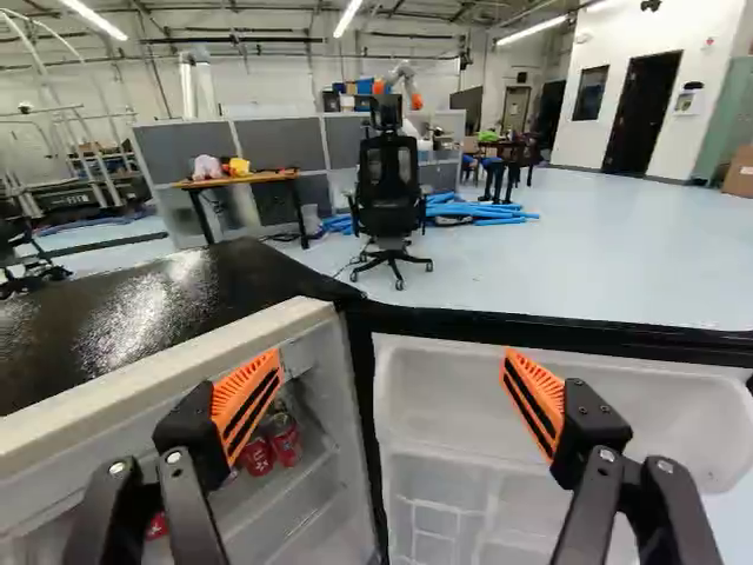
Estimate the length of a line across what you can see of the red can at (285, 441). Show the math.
Actual size ≈ 11.5 cm
Edge pixels: (280, 412), (290, 466)
Apparent size = √((290 - 280)² + (466 - 412)²) = 55 px
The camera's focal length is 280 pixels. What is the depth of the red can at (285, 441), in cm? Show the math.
Depth = focal length · actual size / apparent size = 280 · 11.5 / 55 = 58.5 cm
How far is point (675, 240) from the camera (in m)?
2.60
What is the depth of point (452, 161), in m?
3.43
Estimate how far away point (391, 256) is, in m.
2.17
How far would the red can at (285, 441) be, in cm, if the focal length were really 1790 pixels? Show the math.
Depth = focal length · actual size / apparent size = 1790 · 11.5 / 55 = 374.3 cm
